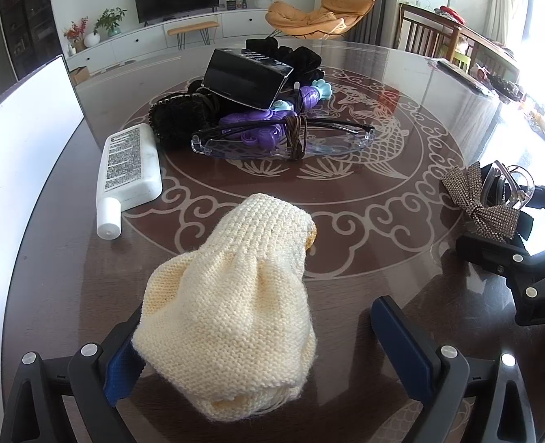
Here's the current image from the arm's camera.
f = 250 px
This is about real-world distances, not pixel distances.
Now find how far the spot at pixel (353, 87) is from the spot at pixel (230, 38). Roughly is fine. 260 cm.
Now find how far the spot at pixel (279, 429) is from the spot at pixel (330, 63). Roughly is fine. 42 cm.
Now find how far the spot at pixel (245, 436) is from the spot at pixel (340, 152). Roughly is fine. 19 cm.
